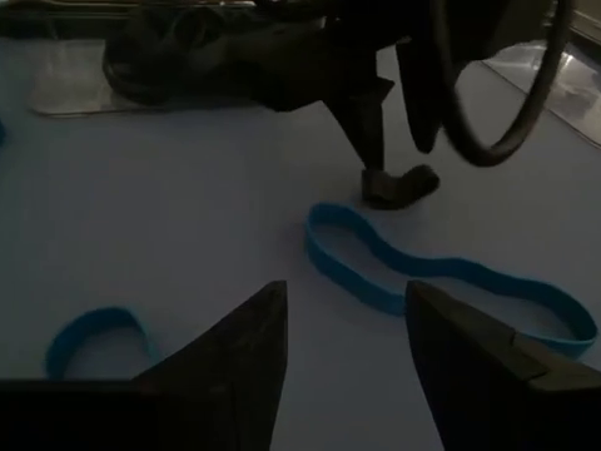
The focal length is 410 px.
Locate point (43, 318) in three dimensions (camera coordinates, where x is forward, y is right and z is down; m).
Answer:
(0.190, -0.119, 0.043)

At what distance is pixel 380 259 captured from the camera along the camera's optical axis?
0.23 metres

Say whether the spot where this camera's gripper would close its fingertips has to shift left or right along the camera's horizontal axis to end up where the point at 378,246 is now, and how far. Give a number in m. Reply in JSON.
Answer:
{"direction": "right", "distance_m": 0.030}

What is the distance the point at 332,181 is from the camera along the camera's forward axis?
11.08 inches

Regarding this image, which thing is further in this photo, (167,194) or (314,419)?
(167,194)

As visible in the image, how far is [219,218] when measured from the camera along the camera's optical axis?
247 mm

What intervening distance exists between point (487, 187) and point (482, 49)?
5.51 inches

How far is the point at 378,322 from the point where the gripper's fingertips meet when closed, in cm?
10.1

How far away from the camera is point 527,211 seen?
27.5 cm

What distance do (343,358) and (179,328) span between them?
0.255 feet

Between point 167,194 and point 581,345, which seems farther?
point 167,194

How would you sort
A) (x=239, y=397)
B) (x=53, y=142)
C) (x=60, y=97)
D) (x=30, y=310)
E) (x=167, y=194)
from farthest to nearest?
(x=60, y=97)
(x=53, y=142)
(x=167, y=194)
(x=30, y=310)
(x=239, y=397)

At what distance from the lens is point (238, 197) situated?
26.2 cm

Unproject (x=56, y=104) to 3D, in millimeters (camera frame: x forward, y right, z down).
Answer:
(318, -187, -93)

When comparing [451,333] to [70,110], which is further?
[70,110]

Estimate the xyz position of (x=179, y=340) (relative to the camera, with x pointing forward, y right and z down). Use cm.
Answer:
(18.8, -5.5, 5.3)

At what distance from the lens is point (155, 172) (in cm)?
27.4

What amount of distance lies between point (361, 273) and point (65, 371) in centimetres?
14.6

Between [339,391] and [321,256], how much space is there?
0.07 meters

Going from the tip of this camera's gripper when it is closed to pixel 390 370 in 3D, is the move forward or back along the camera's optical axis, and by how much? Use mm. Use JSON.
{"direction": "forward", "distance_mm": 75}

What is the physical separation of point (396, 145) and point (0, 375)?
0.28 meters

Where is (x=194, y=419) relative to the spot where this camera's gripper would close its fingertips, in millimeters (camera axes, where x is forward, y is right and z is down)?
(-64, -25, 2)

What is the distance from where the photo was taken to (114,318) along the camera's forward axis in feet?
0.61

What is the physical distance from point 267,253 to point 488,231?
0.467 ft

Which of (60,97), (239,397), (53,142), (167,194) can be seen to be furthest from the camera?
(60,97)

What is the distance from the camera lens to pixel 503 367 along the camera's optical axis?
0.06 metres

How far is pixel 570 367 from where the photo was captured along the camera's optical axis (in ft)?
0.20
